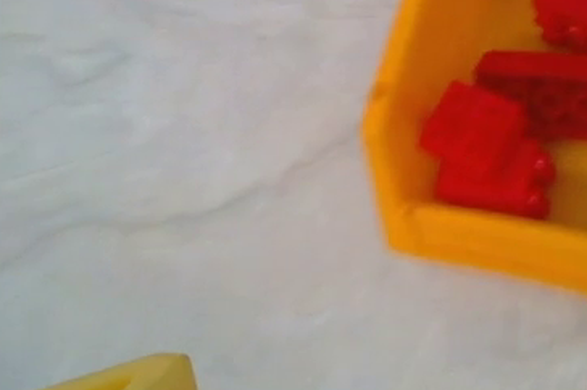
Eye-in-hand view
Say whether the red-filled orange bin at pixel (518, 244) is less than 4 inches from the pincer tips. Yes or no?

No.

